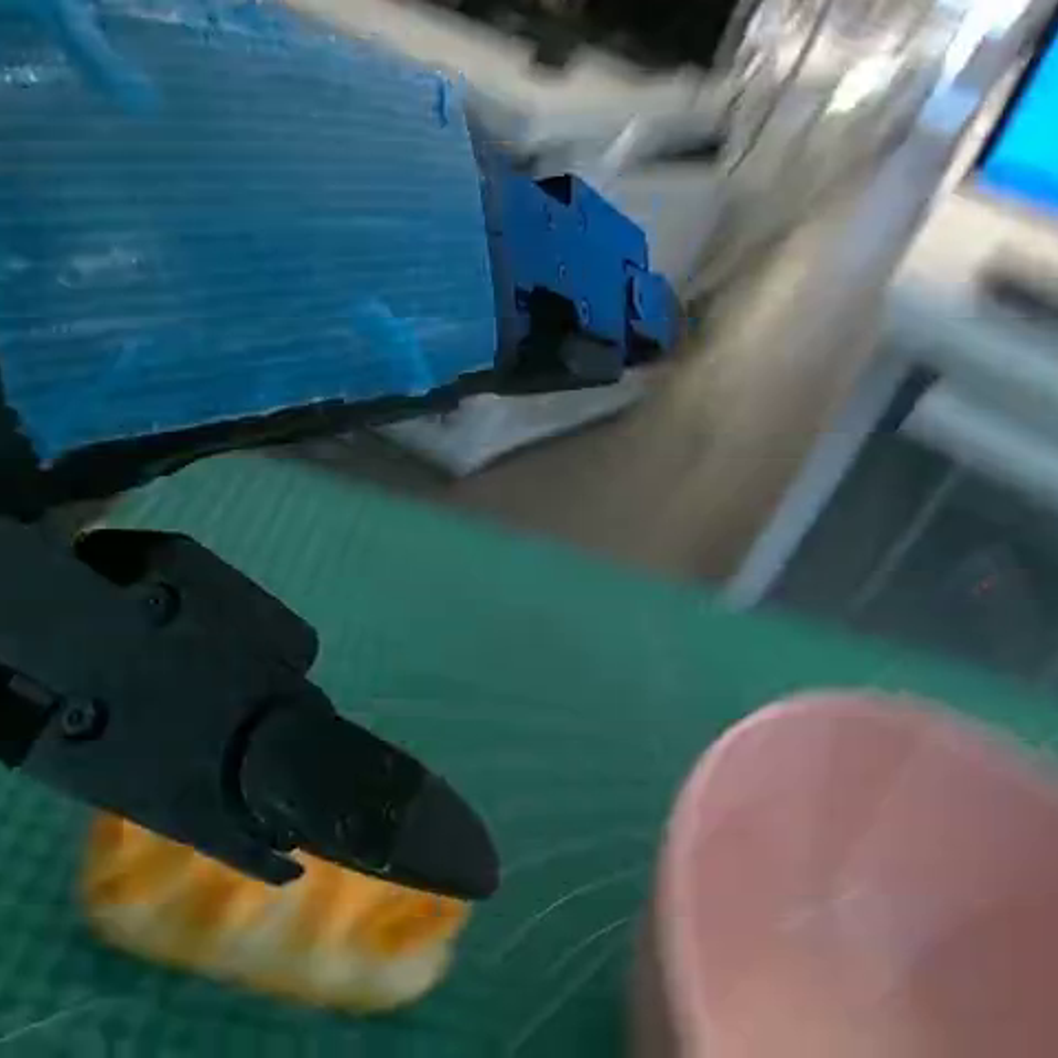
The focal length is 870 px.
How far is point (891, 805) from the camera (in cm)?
31.2
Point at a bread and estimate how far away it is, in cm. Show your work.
Pixel: (250, 929)
Edge pixels: (83, 869), (447, 968)
Apparent size = sqrt((447 - 83)^2 + (968 - 869)^2) = 377 px
True size ≈ 10.9 cm
Distance = focal length * true size / apparent size = 870 * 10.9 / 377 = 25.2 cm
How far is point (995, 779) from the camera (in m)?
0.302
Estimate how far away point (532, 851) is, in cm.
32.1
